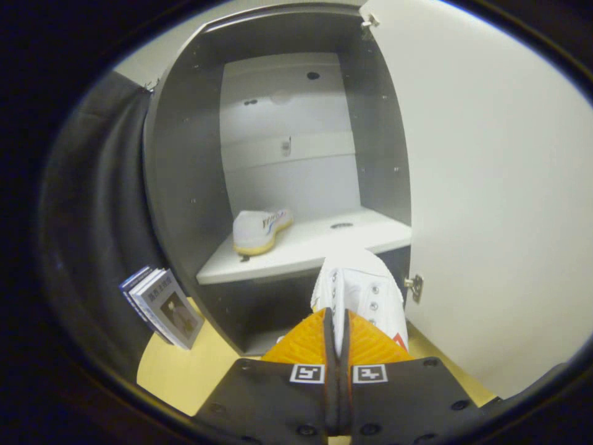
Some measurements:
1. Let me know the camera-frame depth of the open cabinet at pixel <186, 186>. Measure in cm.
28.2 cm
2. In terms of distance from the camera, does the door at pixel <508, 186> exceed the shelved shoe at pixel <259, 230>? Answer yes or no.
no
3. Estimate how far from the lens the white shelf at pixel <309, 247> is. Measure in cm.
30.2 cm
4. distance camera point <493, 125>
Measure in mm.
93 mm
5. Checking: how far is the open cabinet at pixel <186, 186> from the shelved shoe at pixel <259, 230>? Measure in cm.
14.4 cm
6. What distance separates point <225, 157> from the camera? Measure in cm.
45.9 cm
